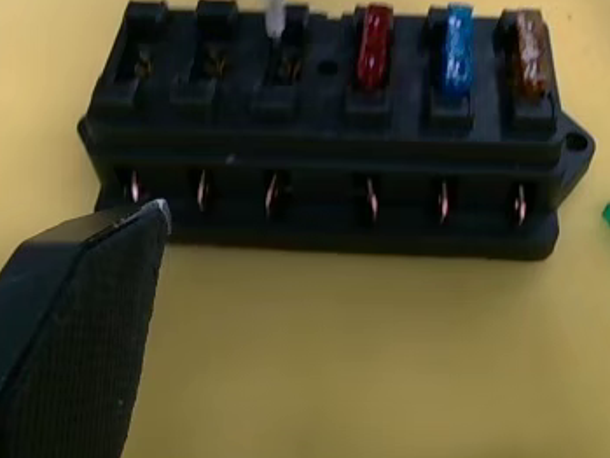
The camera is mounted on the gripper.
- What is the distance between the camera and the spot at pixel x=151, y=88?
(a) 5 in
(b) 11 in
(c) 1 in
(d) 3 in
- (a) 5 in
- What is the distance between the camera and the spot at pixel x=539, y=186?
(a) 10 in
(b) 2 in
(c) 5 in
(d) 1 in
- (c) 5 in
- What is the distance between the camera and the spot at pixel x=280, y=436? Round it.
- 5 in
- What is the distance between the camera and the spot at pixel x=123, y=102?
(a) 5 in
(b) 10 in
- (a) 5 in
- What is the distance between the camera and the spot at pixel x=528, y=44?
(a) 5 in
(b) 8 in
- (a) 5 in
